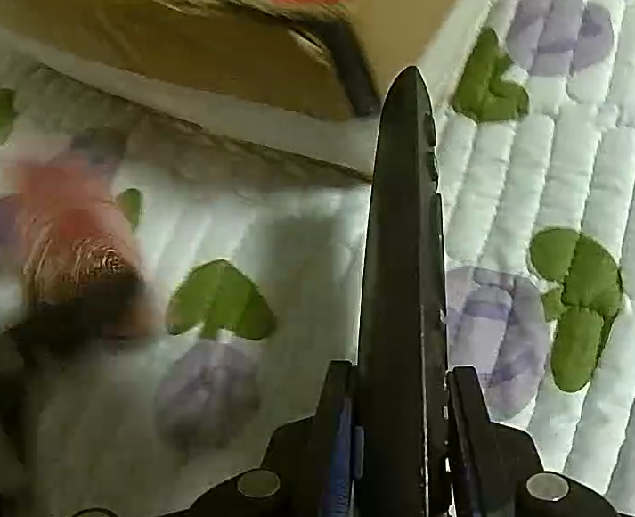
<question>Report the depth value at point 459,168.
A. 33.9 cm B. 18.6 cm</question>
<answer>B</answer>
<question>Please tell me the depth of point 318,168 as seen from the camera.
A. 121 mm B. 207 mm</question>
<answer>B</answer>
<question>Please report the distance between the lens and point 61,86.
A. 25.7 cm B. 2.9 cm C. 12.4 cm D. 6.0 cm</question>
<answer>A</answer>
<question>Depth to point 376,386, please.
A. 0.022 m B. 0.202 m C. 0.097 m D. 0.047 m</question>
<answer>C</answer>
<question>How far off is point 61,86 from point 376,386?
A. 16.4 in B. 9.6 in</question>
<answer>B</answer>
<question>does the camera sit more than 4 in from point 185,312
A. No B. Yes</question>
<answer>B</answer>
